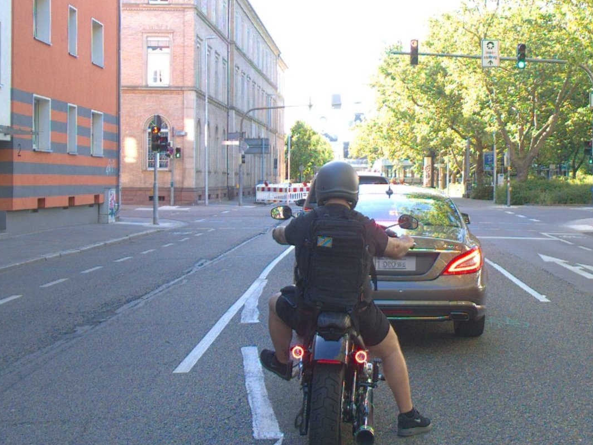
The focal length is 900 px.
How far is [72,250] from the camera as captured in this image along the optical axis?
2009 centimetres

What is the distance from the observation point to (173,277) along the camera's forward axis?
14.8 meters

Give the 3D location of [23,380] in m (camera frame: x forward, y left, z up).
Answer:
(7.37, 2.13, -1.17)

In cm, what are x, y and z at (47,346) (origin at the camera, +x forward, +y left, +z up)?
(894, 236, -112)

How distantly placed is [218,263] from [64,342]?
7918 mm

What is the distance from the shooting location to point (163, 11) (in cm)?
4858

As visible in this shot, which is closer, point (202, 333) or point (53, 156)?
point (202, 333)

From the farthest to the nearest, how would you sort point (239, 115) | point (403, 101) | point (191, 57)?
point (403, 101)
point (239, 115)
point (191, 57)

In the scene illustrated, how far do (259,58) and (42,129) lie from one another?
52512 mm

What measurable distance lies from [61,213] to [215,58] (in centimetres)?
3028

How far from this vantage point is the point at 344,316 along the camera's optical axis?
4.84 meters

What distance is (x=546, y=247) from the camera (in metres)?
20.6

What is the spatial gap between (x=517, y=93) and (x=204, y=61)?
59.1 ft

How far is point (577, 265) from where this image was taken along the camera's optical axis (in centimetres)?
1626

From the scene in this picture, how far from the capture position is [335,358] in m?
4.58

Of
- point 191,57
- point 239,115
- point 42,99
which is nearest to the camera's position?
point 42,99

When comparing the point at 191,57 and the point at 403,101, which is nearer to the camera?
the point at 191,57

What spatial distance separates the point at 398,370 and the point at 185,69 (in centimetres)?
4497

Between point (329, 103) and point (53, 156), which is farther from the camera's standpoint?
point (329, 103)

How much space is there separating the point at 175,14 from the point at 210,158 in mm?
9083

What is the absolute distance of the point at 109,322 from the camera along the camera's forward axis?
1032cm

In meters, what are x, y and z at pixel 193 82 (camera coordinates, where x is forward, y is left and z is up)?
(48.54, 5.49, 7.14)

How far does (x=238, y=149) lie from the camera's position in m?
63.7
